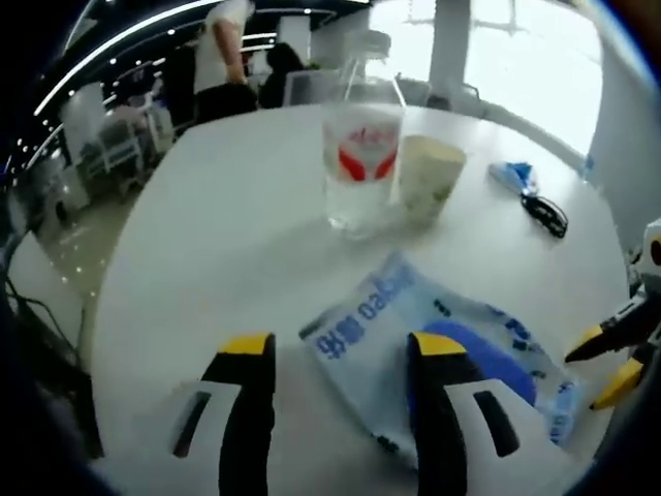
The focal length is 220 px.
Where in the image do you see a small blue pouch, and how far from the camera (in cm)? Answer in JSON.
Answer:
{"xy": [513, 176], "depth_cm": 30.3}

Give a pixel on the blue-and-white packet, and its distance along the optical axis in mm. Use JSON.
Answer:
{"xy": [485, 357], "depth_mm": 106}

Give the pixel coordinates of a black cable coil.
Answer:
(545,212)

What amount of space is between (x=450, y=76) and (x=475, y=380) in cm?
319.8

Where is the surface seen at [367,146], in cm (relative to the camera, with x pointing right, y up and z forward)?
(1.8, 6.3, 13.4)

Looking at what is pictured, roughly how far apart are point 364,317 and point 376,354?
0.023 meters

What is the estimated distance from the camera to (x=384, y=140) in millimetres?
135

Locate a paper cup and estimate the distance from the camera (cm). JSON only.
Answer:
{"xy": [429, 178], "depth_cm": 17.8}

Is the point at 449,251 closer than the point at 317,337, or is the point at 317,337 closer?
the point at 317,337

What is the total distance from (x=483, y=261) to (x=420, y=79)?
3.481 meters

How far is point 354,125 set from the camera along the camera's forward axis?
0.125 metres

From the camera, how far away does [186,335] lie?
12.0 cm

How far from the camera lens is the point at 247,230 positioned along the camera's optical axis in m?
0.201

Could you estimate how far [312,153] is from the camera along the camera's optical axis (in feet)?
1.128

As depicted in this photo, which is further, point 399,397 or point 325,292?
point 325,292

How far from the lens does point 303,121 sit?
521 mm

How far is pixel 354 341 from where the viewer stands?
0.371 feet

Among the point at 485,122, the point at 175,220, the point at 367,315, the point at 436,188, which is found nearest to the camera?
the point at 367,315

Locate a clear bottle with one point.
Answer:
(362, 155)

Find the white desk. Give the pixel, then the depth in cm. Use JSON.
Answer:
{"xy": [196, 258], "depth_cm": 17.1}

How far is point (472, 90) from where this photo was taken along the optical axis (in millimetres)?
1109

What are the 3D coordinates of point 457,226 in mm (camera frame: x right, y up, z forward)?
(132, 17, 222)

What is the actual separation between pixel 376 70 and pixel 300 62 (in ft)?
5.464
